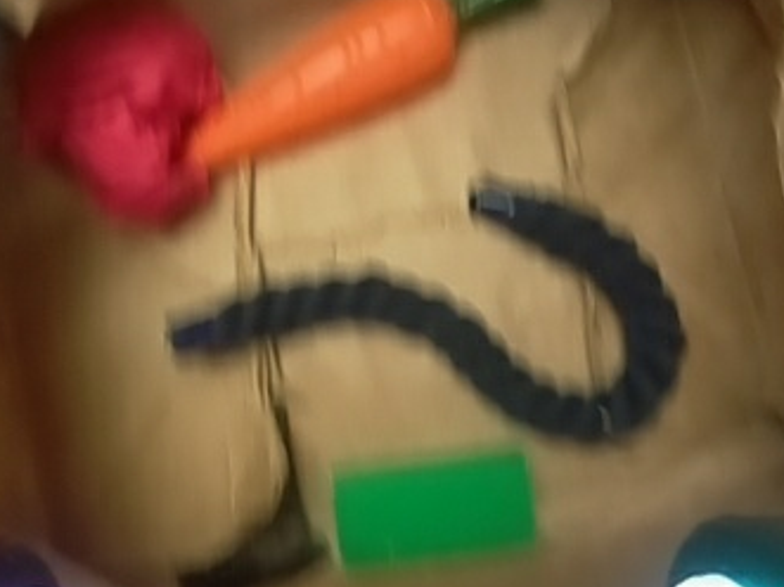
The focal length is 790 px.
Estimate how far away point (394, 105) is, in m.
0.26
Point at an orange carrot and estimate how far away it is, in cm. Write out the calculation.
Location: (392, 43)
Edges: (341, 16), (388, 103)
Size in the image = √((388 - 341)² + (103 - 16)²) = 99 px
Physical size ≈ 3.1 cm
Depth = focal length · physical size / size in the image = 790 · 3.1 / 99 = 24.7 cm
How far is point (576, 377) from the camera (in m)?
0.26
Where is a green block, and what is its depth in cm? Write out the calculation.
Location: (465, 505)
Edges: (338, 521), (533, 498)
Size in the image = √((533 - 338)² + (521 - 498)²) = 196 px
Physical size ≈ 6.2 cm
Depth = focal length · physical size / size in the image = 790 · 6.2 / 196 = 25.0 cm
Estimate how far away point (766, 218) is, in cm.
25.4
